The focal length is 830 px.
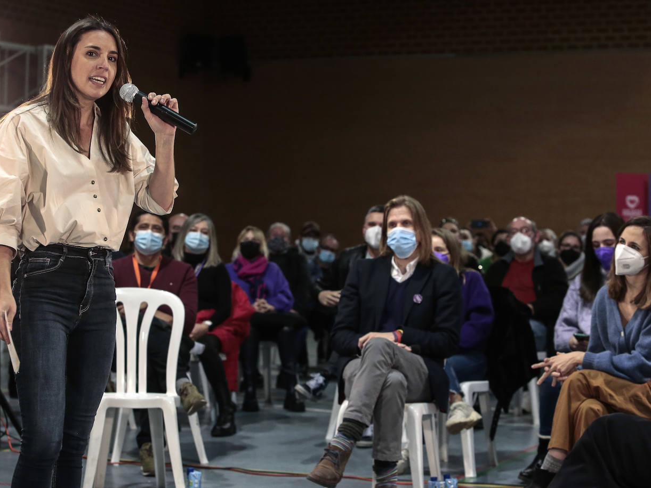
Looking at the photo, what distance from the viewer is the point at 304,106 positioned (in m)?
11.8

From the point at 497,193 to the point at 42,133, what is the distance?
9.45 m

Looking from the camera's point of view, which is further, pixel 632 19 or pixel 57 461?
pixel 632 19

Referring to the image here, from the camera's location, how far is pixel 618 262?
322cm

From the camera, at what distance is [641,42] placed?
10.3m

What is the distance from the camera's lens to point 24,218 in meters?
1.92

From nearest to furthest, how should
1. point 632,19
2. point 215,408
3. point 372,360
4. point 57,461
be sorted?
point 57,461, point 372,360, point 215,408, point 632,19

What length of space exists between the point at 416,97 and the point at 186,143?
327cm

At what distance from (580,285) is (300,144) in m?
8.08

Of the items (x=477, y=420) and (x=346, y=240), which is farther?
(x=346, y=240)

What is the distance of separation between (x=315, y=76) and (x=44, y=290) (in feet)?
33.4

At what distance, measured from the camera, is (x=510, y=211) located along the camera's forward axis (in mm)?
10854

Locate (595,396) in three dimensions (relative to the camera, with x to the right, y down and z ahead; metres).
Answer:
(0.99, 0.56, 3.05)

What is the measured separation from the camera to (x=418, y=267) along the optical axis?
11.9ft

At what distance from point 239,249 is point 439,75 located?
241 inches

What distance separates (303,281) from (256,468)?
103 inches

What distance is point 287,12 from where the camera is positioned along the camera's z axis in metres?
11.8

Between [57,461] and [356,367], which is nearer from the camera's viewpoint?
[57,461]

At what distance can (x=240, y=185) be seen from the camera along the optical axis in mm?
12034

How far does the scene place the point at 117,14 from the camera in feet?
34.6

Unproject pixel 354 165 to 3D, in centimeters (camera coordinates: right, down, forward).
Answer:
(41, -109, 1159)

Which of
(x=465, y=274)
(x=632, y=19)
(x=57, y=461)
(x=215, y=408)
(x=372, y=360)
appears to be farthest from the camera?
(x=632, y=19)

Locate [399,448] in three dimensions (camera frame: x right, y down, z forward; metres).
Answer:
(0.27, 0.76, 3.09)
